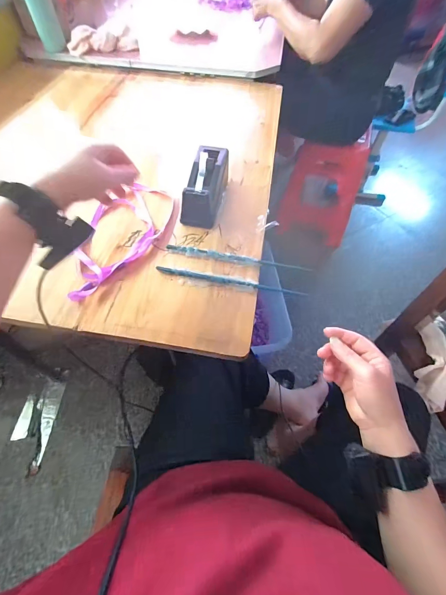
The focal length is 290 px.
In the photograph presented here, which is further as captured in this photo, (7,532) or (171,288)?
(7,532)

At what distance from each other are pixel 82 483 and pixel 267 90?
4.228 feet

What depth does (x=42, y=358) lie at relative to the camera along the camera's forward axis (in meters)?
1.065

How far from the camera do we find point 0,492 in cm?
87.9

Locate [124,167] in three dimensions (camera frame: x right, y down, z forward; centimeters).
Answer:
(-12.5, -16.6, 36.9)

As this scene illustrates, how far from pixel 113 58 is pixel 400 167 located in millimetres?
1689

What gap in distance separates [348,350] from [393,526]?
204mm

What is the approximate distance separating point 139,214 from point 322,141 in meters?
0.971

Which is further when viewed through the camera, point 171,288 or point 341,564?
point 171,288

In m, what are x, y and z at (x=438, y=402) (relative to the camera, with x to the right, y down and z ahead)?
(0.472, 0.230, 0.642)

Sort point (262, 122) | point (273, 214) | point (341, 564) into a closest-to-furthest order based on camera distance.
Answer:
point (341, 564) → point (262, 122) → point (273, 214)

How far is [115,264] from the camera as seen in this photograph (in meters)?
0.455

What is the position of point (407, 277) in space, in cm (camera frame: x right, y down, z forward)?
(84.8, -9.2, 133.3)

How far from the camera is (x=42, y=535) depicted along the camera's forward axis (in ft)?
2.808

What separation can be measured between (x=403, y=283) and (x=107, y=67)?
4.654 ft

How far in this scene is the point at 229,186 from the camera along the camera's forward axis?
0.577m

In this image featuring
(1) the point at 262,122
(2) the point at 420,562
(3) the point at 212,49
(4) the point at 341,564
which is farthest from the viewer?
(3) the point at 212,49

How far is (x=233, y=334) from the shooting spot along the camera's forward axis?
40.1 centimetres

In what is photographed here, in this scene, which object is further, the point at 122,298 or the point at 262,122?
the point at 262,122

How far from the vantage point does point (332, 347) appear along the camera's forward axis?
40.1cm

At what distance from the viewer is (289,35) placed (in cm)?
87.3

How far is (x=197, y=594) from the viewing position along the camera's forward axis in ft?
0.633

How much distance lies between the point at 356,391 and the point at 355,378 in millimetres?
16
